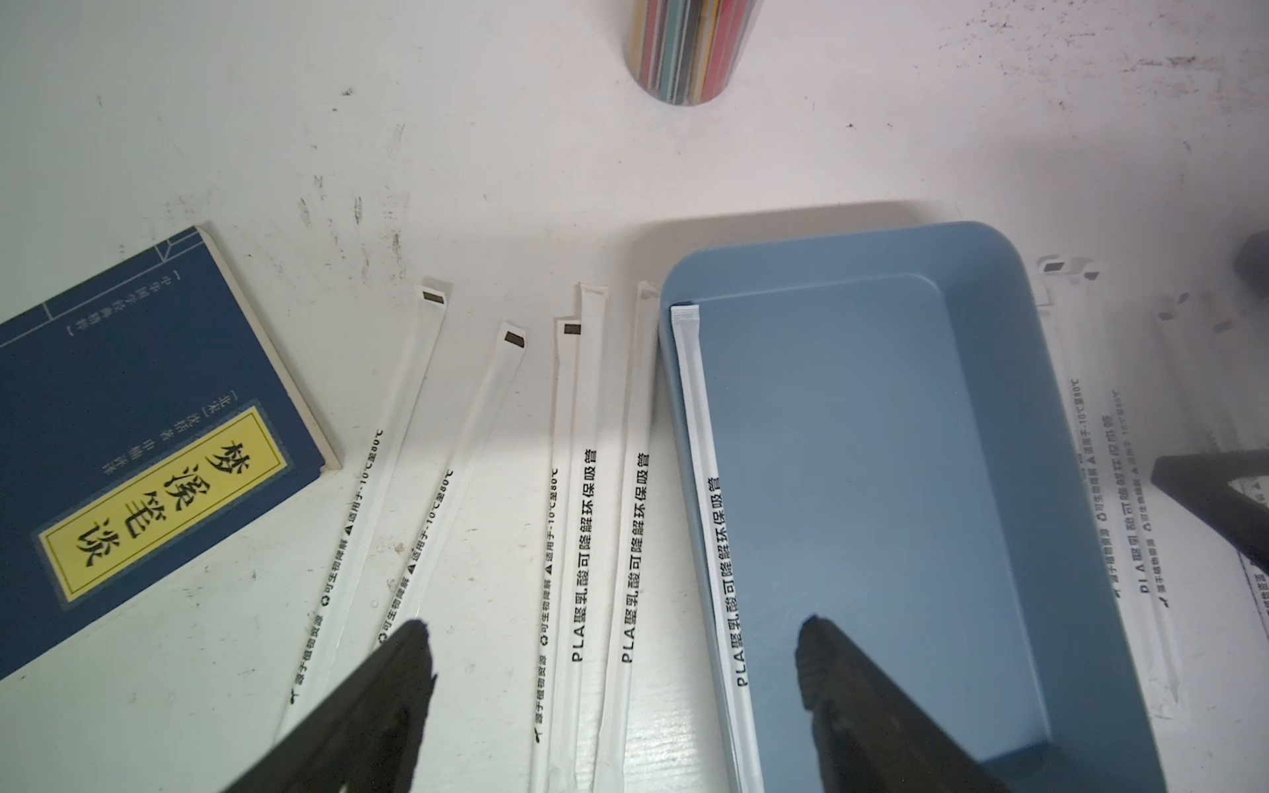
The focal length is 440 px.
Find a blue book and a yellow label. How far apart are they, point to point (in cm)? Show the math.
Blue book: pixel (156, 417), depth: about 19.4 cm
Yellow label: pixel (227, 464), depth: about 19.3 cm
Gap across the image: about 3.7 cm
Depth gap = 19.4 - 19.3 = 0.1 cm
Distance = sqrt(gap across the image^2 + depth gap^2) = sqrt(3.7^2 + 0.1^2) = 3.7 cm
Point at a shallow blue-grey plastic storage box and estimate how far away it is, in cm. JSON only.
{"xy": [909, 521], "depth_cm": 23.3}
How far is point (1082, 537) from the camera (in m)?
0.21
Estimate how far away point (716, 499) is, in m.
0.22
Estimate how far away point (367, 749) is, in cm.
6.5
